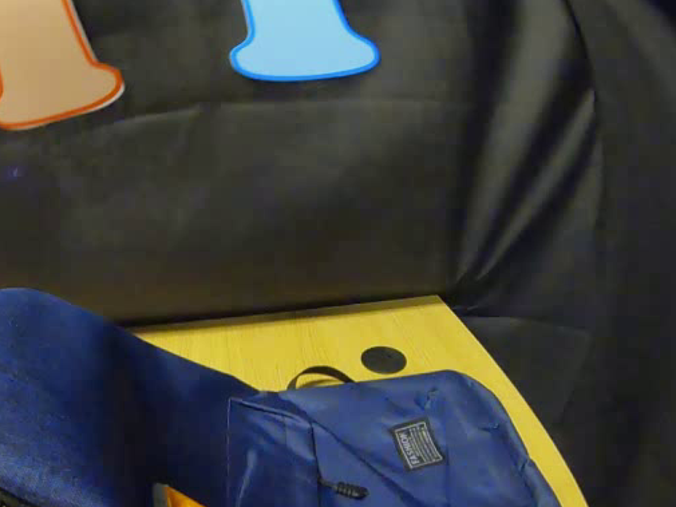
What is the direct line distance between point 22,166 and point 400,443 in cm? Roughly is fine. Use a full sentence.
Measured point to point, point 22,166 and point 400,443 are 49 cm apart.

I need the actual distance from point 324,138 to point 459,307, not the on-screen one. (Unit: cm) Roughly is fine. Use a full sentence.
Going straight from point 324,138 to point 459,307 covers 37 cm.

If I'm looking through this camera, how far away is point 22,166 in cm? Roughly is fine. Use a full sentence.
Seen from the camera, point 22,166 lies at a depth of 36 cm.

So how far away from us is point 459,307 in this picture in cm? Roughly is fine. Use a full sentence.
From where the picture was taken, point 459,307 is about 67 cm away.

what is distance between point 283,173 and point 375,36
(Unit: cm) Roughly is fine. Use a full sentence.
As the crow flies, point 283,173 to point 375,36 is 22 cm.

